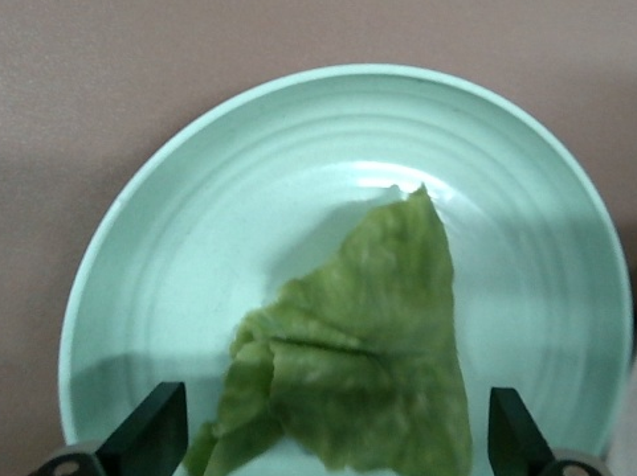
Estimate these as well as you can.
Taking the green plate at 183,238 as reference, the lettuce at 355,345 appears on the right side in the photo.
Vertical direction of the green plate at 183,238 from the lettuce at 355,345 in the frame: up
